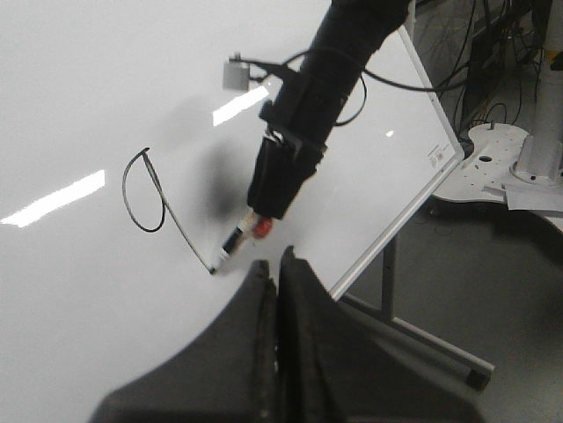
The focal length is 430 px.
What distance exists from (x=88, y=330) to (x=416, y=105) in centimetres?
60.7

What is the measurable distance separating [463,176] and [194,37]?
163.6 centimetres

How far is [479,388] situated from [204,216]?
106.8 centimetres

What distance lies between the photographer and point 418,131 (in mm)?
738

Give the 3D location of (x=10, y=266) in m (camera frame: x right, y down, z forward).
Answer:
(-0.223, 0.061, 0.357)

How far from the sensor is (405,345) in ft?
4.310

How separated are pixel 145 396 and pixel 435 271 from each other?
162.1cm

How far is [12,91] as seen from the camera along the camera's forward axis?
0.381 meters

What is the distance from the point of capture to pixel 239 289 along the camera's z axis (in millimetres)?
115

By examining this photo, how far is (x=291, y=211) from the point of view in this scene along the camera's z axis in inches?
21.33

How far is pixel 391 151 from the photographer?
682 millimetres

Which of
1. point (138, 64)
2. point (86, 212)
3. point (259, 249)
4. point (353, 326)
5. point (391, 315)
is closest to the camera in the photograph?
point (353, 326)

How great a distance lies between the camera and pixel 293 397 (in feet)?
0.289

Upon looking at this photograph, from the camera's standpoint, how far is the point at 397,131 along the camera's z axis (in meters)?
0.701

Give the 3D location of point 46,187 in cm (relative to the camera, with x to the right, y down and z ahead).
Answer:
(-20.8, -0.4, 38.3)

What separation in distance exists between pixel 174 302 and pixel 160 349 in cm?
4.5

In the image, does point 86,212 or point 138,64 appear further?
point 138,64

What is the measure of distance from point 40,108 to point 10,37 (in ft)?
0.219

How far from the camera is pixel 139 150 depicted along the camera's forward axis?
44.0cm

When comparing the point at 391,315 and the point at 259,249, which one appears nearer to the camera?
the point at 259,249

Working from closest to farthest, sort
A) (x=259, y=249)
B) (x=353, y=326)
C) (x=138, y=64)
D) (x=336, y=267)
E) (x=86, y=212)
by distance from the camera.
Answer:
(x=353, y=326) < (x=86, y=212) < (x=138, y=64) < (x=259, y=249) < (x=336, y=267)

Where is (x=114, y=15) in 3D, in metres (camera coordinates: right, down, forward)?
(-0.172, -0.181, 0.446)
